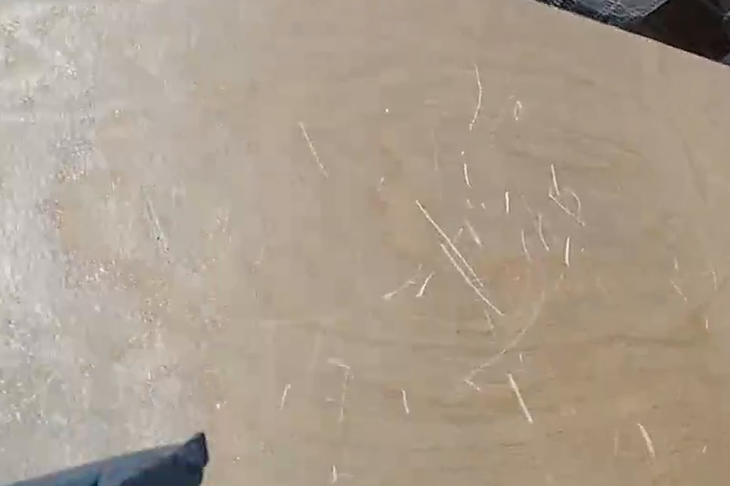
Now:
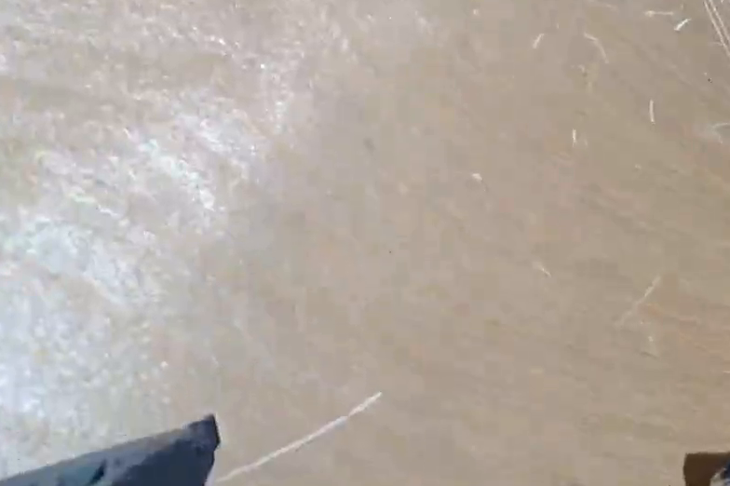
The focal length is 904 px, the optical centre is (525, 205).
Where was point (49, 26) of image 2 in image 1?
out of view
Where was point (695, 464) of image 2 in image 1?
out of view
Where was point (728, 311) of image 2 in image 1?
out of view
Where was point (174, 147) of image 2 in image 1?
out of view
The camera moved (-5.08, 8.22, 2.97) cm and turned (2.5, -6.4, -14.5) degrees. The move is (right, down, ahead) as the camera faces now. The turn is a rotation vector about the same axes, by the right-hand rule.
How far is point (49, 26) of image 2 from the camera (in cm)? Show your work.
Same point in image 1: out of view, so can't triangulate
Estimated depth: about 12.9 cm
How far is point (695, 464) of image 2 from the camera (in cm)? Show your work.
Same point in image 1: out of view, so can't triangulate
Estimated depth: about 18.4 cm
